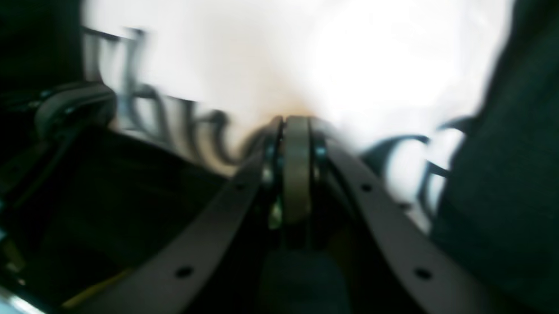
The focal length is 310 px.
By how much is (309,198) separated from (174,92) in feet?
0.441

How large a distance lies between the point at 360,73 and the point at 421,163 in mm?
51

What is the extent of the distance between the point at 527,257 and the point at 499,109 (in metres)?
0.070

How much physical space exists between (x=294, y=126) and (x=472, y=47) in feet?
0.264

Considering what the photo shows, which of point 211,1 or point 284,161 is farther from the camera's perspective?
point 211,1

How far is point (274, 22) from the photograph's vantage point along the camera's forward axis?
0.501 ft

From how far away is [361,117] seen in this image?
0.146 meters

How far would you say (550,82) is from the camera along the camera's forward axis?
0.367 ft

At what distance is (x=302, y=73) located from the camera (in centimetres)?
15.3

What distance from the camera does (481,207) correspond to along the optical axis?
0.135m

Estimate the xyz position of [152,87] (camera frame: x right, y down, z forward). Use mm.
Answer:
(-79, -44, 201)

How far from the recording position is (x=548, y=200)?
0.122 metres

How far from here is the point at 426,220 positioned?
0.479ft

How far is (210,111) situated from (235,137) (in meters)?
0.022

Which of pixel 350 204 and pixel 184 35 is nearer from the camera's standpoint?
pixel 350 204

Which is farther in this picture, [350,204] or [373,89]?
[373,89]

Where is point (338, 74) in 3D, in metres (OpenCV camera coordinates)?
(0.028, -0.039, 0.145)

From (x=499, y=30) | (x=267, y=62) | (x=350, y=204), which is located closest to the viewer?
(x=350, y=204)

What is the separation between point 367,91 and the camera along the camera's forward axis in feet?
0.465

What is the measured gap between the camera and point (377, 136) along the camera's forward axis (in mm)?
145

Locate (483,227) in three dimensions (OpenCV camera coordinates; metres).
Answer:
(0.096, 0.033, 0.136)

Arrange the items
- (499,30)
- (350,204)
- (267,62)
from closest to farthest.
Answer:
(350,204)
(499,30)
(267,62)

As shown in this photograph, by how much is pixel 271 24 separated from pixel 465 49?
0.289 ft
